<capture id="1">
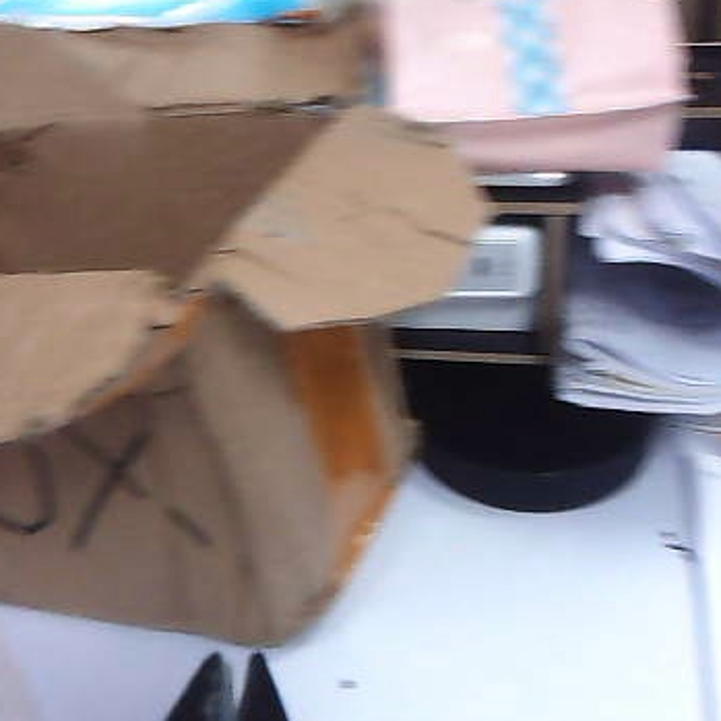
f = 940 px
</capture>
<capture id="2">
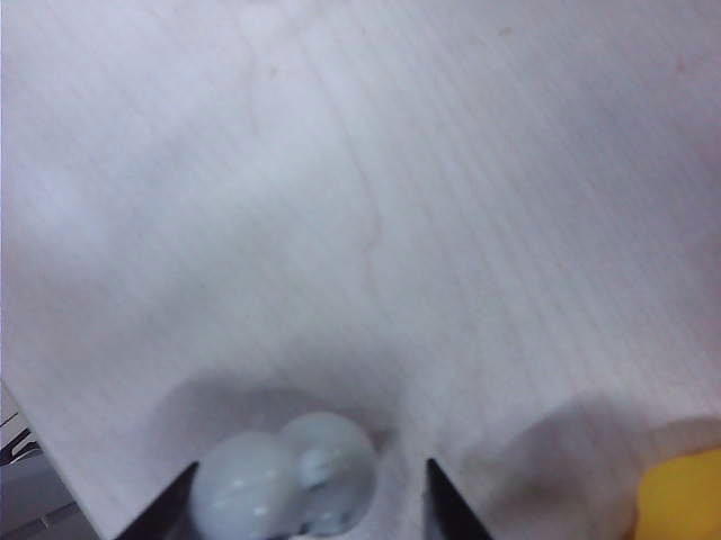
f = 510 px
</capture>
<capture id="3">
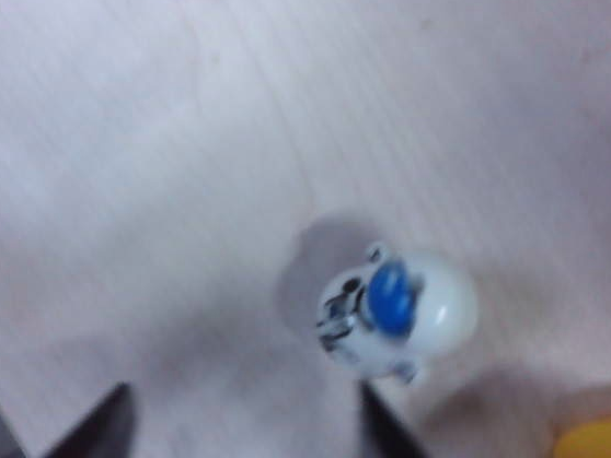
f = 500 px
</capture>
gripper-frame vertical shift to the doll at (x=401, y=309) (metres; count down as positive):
-0.016
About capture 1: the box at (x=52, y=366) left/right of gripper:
left
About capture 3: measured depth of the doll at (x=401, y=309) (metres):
0.092
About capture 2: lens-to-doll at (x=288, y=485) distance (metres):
0.088
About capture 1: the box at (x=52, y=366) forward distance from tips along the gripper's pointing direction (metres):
0.108
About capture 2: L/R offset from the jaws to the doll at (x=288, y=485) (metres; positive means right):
-0.004
